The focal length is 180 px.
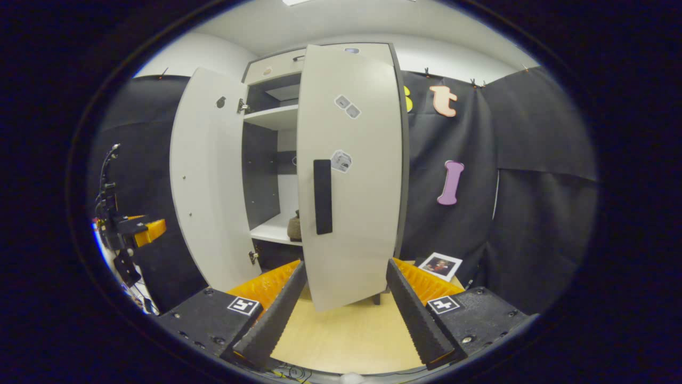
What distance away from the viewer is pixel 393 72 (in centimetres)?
32.8

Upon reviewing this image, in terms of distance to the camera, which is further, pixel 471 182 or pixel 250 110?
pixel 471 182

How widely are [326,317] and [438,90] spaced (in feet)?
4.81

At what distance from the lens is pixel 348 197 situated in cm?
33.1

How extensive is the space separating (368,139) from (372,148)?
2.3 cm

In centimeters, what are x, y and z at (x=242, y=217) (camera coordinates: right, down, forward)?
(-32.0, 7.9, 48.3)

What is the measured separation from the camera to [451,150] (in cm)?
80.4

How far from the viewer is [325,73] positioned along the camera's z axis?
0.823 feet

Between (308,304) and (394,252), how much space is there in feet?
1.42

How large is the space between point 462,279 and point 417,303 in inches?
53.97

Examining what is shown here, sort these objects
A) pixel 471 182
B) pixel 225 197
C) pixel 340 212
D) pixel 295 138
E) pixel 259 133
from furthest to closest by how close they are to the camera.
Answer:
1. pixel 471 182
2. pixel 295 138
3. pixel 259 133
4. pixel 225 197
5. pixel 340 212

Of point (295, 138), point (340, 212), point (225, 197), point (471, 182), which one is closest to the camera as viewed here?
point (340, 212)

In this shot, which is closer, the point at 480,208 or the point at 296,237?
the point at 296,237

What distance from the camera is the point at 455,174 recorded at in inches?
32.28

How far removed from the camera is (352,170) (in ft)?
1.06

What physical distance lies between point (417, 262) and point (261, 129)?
3.228ft

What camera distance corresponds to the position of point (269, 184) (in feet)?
2.17

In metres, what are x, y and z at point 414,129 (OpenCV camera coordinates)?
(0.425, -0.434, 0.849)

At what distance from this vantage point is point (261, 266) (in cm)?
56.9

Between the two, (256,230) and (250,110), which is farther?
(256,230)

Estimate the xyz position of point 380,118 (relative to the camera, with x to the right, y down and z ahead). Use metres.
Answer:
(0.088, -0.194, 0.334)

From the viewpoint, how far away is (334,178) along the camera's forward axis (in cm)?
30.8

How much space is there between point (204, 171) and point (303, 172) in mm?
279
